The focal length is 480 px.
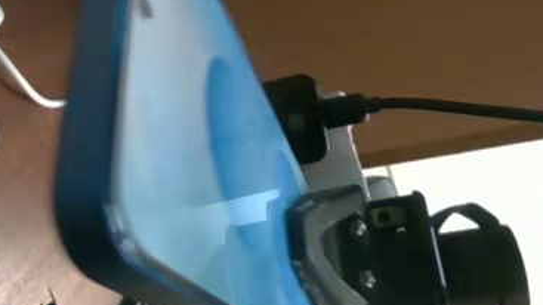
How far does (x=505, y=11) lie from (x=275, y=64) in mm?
363

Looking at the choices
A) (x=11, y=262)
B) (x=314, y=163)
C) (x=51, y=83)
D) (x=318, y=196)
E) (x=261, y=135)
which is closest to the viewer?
(x=261, y=135)

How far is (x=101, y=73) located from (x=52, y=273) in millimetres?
507

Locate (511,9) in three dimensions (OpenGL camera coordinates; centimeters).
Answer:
(35.5, 21.1, -71.6)

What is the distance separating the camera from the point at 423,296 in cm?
20.1

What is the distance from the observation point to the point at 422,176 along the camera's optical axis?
9.854ft

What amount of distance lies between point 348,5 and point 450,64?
18.7 cm

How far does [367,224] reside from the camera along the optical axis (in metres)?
0.204

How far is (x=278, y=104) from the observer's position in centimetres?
23.7

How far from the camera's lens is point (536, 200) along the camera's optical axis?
289.8 centimetres

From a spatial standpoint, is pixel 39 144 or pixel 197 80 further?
pixel 39 144

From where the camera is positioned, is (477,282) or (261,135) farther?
(477,282)

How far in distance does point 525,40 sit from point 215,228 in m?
0.780

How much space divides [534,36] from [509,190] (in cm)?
246.1

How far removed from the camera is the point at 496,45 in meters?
0.741

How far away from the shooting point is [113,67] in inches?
2.42

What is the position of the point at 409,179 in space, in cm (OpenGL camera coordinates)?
(87.7, -17.6, -304.4)

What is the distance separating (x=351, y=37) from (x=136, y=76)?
0.753 meters

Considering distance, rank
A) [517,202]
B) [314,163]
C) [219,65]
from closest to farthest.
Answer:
[219,65] < [314,163] < [517,202]

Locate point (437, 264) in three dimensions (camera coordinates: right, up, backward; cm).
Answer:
(7.3, -4.9, -20.9)

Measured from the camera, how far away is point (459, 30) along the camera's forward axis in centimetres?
74.4

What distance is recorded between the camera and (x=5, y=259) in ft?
1.479
